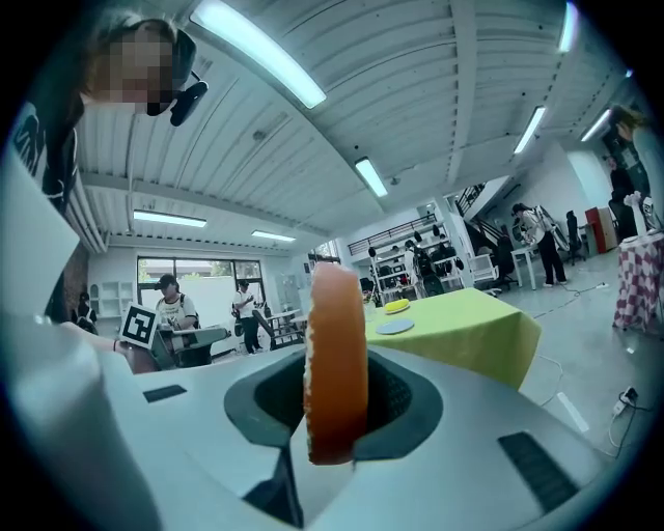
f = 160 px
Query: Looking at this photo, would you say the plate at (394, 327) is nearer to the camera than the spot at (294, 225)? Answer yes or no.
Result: yes
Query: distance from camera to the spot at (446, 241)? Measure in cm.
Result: Roughly 306.9 centimeters.
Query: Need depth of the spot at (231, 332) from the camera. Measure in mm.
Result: 3396 millimeters or so.
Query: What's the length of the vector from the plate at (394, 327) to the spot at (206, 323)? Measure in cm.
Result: Approximately 464.1 centimeters.
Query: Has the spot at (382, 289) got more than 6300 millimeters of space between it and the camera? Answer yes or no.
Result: no
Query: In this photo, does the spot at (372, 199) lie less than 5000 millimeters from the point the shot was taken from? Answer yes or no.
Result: yes
